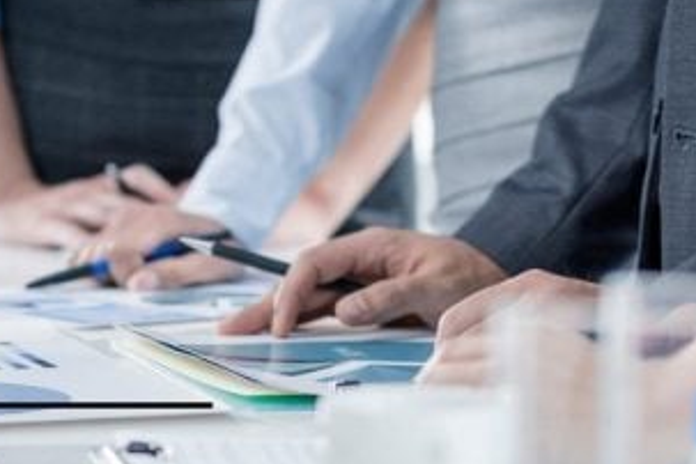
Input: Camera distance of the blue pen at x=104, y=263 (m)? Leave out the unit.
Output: 2.4
